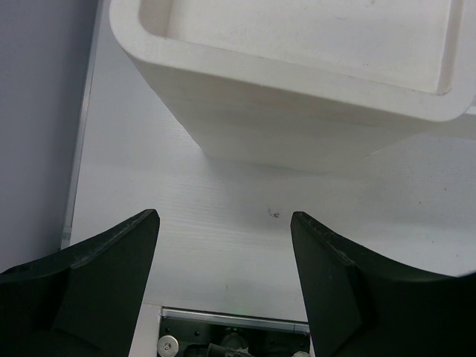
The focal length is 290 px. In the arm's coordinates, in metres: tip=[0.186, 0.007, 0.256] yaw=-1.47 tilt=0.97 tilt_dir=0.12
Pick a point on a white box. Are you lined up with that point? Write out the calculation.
White box: at (301, 85)
Where the gripper would land if it went straight down: (236, 212)
Gap right in the picture ≈ 0.039 m
Gap up in the picture ≈ 0.065 m
Picture right, in the arm's axes = (cos(yaw), sin(yaw)) = (cos(-1.47), sin(-1.47)) = (0.101, -0.995)
Picture up, in the arm's axes = (-sin(yaw), cos(yaw)) = (0.995, 0.101)
Move = gap right × picture right + gap up × picture up = 0.039 × (0.101, -0.995) + 0.065 × (0.995, 0.101) = (0.069, -0.032) m
New position = tip + move = (0.186, 0.007) + (0.069, -0.032) = (0.255, -0.025) m
Length of the move = √(0.069² + (-0.032)²) = 0.076 m
Lined up (within 0.02 m)? 0.076 ≥ 0.02, so no
